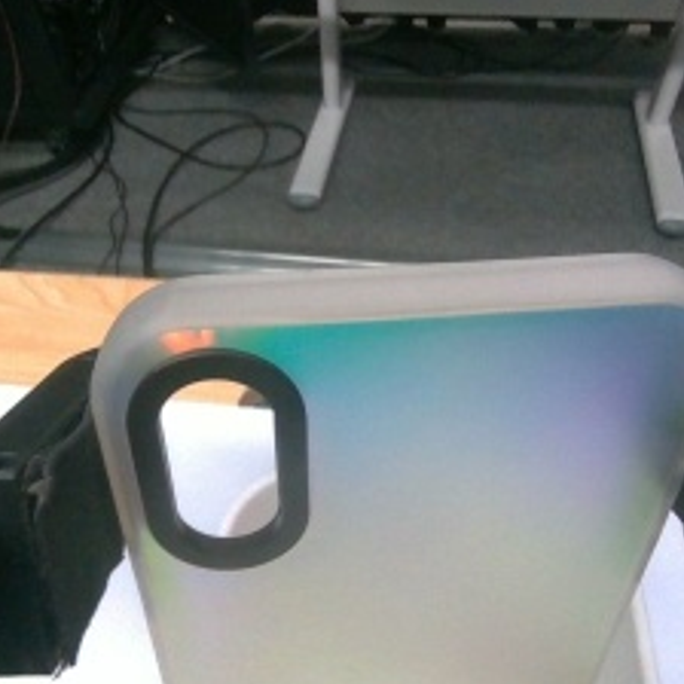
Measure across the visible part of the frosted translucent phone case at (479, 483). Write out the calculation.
True size: about 6.8 cm
Edge pixels: (114, 483), (679, 483)
Apparent size = 679 - 114 = 565 px
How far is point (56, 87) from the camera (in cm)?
141.0
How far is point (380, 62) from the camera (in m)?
1.772
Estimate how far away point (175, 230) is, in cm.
137.8
